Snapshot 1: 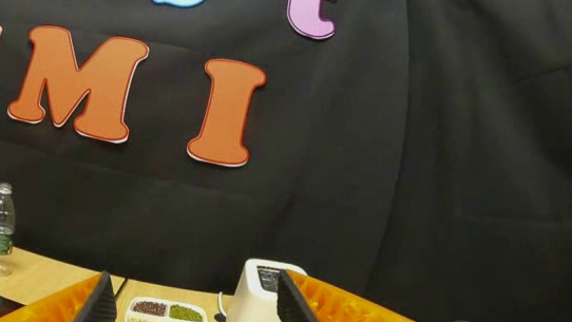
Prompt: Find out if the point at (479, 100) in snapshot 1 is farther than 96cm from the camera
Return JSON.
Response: {"answer": false}

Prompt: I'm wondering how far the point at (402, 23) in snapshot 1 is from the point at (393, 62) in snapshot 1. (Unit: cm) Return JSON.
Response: {"answer_cm": 16.5}

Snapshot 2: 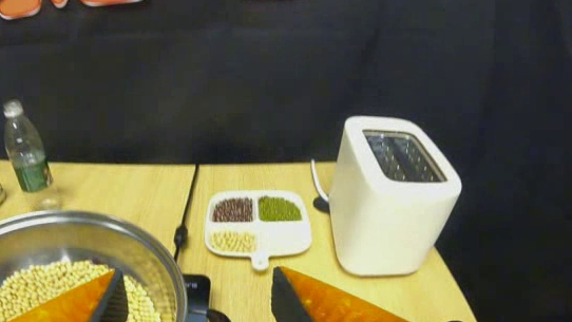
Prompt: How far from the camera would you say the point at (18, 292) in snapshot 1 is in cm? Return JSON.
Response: {"answer_cm": 43.3}

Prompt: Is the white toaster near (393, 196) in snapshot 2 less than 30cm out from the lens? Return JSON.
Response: {"answer": false}

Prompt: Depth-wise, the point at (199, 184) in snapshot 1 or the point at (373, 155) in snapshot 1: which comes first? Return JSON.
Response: {"answer": "point at (199, 184) in snapshot 1"}

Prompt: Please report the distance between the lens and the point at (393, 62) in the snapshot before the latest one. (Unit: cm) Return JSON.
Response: {"answer_cm": 91.5}

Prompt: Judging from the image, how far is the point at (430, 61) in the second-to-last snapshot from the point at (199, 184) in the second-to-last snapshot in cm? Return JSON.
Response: {"answer_cm": 76.3}

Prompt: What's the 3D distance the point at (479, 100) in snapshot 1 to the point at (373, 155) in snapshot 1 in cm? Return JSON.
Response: {"answer_cm": 34.0}

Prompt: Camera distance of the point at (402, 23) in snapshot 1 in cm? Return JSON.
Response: {"answer_cm": 93.2}

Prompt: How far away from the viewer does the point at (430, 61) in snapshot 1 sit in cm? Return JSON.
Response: {"answer_cm": 91.4}

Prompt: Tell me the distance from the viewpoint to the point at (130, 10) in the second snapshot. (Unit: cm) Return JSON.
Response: {"answer_cm": 49.5}

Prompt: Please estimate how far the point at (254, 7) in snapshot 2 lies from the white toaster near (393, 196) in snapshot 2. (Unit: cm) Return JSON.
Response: {"answer_cm": 41.3}

